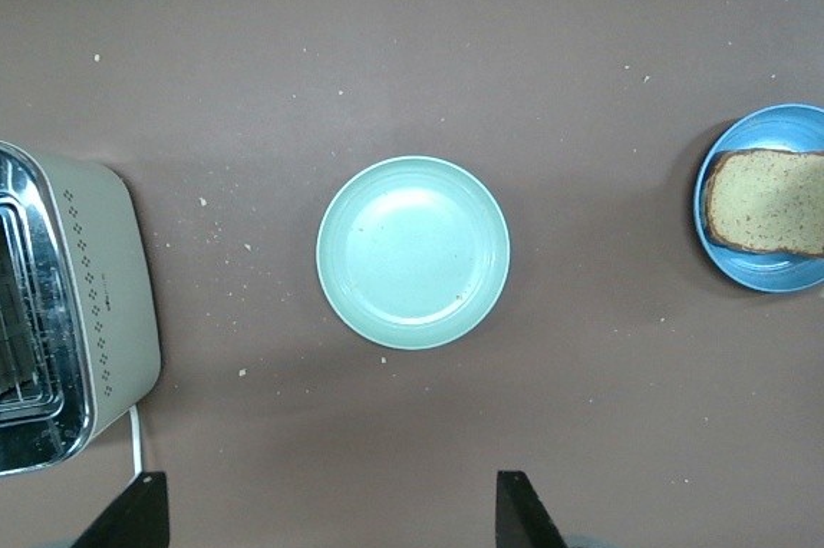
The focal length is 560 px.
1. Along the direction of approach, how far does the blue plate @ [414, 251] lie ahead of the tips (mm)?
431 millimetres along the approach axis.
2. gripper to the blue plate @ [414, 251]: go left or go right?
Going by the photo, right.
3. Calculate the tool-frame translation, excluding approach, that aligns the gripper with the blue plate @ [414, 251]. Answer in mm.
It's 57 millimetres right and 48 millimetres up.
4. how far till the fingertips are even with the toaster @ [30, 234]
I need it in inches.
Estimated 9.4 inches.
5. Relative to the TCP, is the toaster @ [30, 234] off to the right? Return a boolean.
False
